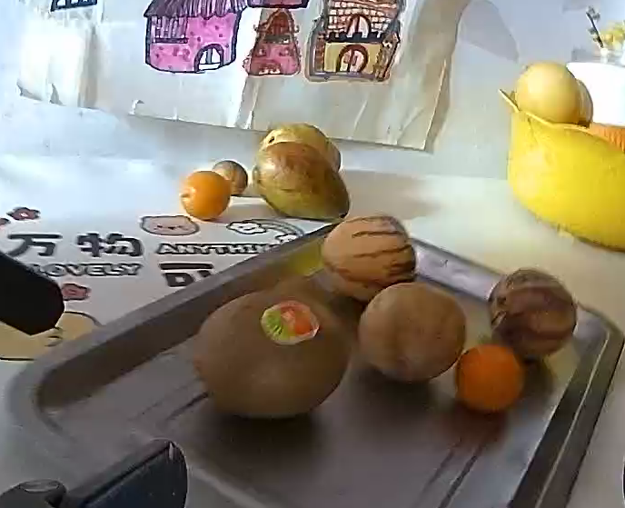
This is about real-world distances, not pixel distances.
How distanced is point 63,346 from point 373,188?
363mm

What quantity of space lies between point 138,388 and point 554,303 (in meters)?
0.212

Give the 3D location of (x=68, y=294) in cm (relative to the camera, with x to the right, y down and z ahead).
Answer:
(-12.9, 2.0, 34.3)

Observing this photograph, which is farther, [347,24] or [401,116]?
[401,116]

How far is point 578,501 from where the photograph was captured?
25.3 cm

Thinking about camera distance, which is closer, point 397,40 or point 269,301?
point 269,301

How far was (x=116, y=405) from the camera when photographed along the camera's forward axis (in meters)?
0.270

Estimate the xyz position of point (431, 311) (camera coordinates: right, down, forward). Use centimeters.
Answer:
(5.3, 2.6, 30.4)

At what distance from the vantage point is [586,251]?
0.532 metres

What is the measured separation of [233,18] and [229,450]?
376 millimetres

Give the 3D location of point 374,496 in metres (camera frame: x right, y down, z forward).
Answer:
(0.022, 0.092, 0.246)

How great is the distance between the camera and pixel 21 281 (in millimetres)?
185

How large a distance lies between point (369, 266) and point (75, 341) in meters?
0.162

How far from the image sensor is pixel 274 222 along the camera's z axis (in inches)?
18.95

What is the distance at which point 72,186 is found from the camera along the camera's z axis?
47.4cm

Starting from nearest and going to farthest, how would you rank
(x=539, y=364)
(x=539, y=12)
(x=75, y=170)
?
(x=539, y=364) → (x=75, y=170) → (x=539, y=12)

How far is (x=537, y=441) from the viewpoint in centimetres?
29.0

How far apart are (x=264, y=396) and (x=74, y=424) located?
0.255 feet

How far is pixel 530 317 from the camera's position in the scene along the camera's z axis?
34.0 centimetres

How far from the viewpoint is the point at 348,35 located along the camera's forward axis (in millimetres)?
562

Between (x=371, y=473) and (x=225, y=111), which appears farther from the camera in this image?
(x=225, y=111)

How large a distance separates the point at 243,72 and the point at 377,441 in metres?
0.358

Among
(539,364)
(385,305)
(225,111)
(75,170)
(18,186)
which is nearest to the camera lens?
(385,305)
